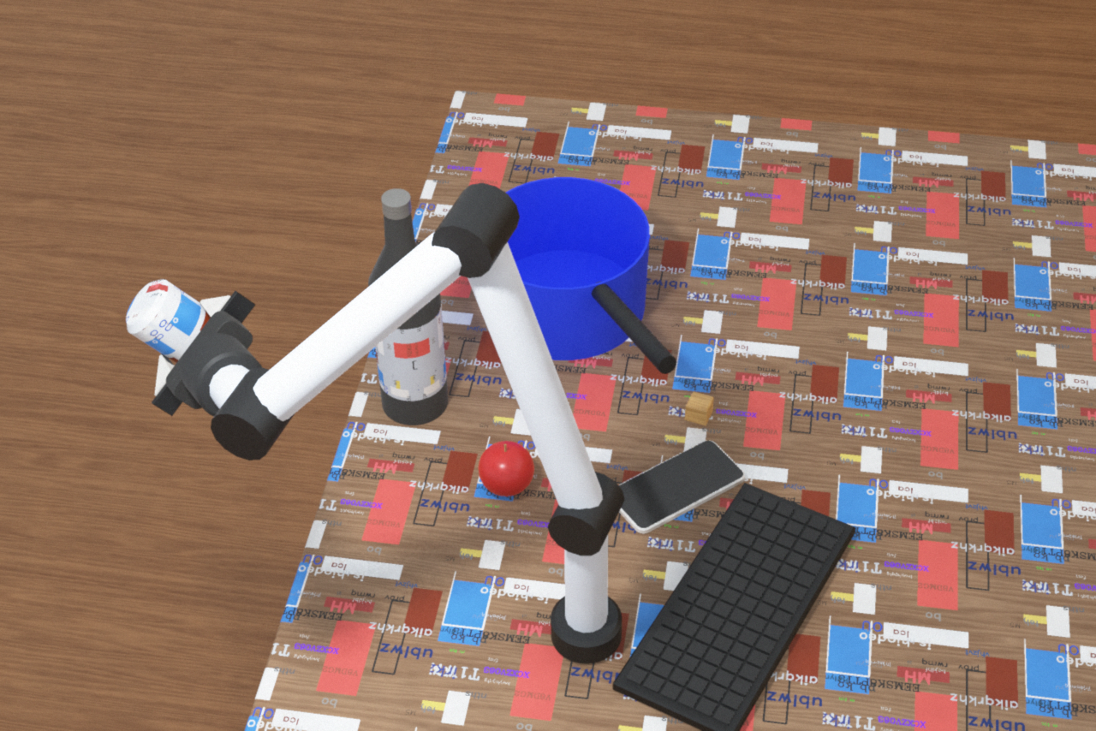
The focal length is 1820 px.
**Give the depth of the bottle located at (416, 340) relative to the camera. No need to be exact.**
197 cm

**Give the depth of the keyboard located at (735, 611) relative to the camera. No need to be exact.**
185 cm

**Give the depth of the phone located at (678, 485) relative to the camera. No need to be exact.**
198 cm

